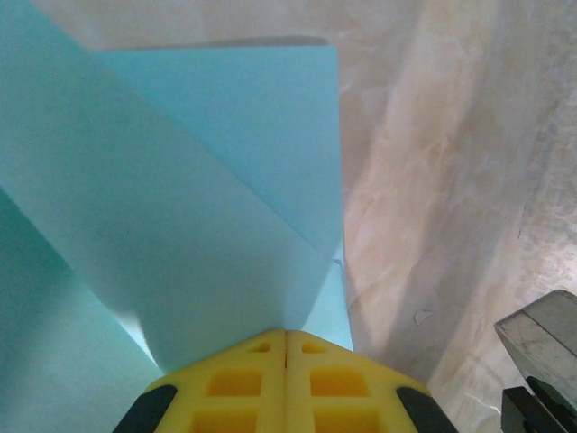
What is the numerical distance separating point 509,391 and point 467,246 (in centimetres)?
6.3

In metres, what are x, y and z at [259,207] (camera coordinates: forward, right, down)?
(0.080, -0.005, -0.003)

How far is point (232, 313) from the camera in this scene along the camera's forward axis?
8.0 cm

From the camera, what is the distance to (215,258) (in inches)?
2.92

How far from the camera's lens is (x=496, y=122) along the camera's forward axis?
0.161 metres

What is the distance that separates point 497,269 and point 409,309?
0.094 m

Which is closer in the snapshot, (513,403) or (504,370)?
(513,403)

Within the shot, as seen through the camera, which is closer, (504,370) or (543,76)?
(543,76)

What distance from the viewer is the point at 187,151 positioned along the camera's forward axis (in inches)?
2.61

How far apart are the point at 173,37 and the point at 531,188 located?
0.228m

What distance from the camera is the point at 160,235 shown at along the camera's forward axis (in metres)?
0.065

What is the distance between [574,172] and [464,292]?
0.631 feet

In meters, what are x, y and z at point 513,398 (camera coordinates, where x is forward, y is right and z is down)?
(0.143, 0.094, 0.073)

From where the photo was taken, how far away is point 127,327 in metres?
0.065

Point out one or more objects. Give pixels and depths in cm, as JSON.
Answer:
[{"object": "folded sheet", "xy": [189, 207], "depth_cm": 6.8}]

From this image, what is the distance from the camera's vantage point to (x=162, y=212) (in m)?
0.065

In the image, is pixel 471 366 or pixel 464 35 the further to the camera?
pixel 471 366

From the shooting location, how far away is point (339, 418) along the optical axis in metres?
0.060
